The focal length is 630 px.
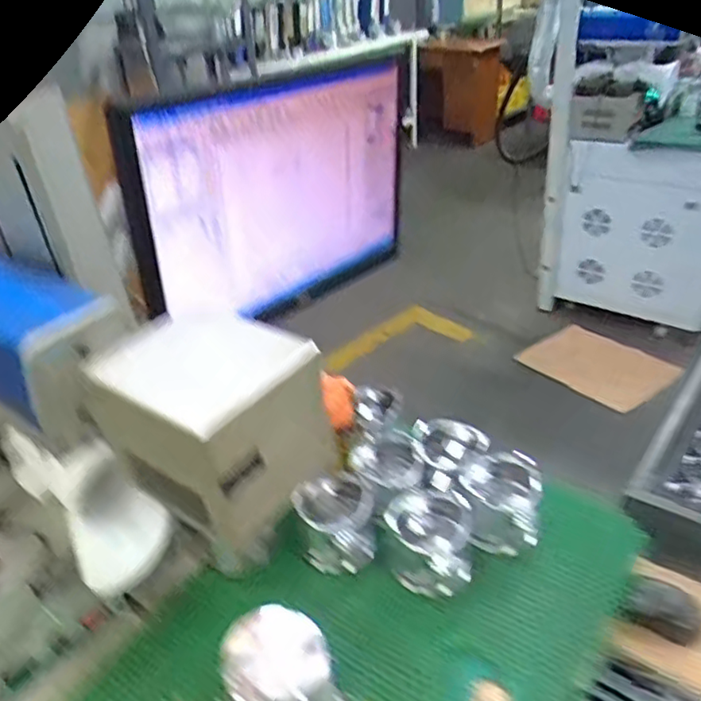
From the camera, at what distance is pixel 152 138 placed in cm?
61.2

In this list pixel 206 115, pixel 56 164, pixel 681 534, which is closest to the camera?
pixel 56 164

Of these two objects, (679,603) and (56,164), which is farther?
(679,603)

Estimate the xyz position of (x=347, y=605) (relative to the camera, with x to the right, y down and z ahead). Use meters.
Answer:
(-0.003, 0.293, 0.729)

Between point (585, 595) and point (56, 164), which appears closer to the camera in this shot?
point (56, 164)

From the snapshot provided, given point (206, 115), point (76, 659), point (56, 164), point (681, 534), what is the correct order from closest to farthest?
point (56, 164) < point (206, 115) < point (76, 659) < point (681, 534)

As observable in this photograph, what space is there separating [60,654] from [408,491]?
1.432 ft

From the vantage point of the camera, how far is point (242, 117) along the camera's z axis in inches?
26.64

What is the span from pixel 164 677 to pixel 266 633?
0.18 m

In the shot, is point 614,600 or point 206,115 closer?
point 206,115

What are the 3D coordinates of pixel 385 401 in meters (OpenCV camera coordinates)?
(0.053, 0.077, 0.951)

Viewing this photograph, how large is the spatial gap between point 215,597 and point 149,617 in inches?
3.33

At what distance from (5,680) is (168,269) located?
0.47 m

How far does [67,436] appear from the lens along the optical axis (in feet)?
1.54

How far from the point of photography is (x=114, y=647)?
75.0cm

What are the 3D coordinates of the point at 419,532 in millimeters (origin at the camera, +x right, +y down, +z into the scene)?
(84, 222, 774)

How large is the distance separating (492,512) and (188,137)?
1.765 feet

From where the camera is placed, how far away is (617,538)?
2.728 feet

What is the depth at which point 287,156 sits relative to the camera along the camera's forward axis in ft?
2.53

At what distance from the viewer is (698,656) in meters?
0.73

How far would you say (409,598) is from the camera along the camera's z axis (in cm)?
74.2

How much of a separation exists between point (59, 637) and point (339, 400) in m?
0.42

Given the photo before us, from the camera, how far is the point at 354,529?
2.506 ft
